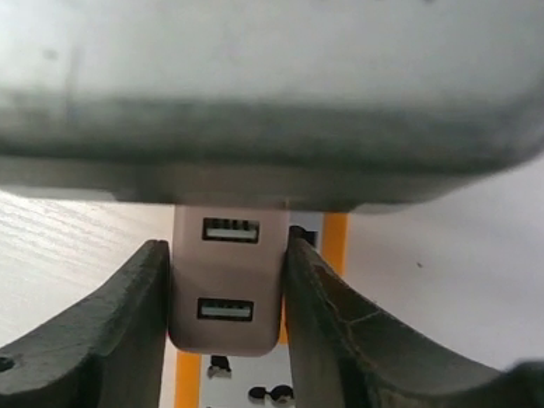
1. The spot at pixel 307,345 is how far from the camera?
8.4 cm
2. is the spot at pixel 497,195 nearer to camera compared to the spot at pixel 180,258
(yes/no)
No
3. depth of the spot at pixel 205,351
13.8 cm
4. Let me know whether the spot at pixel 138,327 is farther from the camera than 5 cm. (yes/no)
Yes
